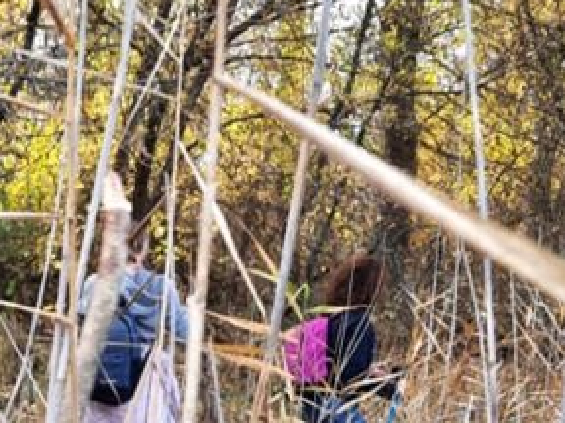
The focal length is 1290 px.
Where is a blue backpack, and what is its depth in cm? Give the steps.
Pixel: (120, 359)
Opposite edges: (110, 406), (140, 290)
Size in pixels = sqrt((140 - 110)**2 + (406 - 290)**2) = 120 px
Actual size ~ 35.1 cm
Distance from the camera = focal length * actual size / size in pixels = 1290 * 35.1 / 120 = 377.3 cm
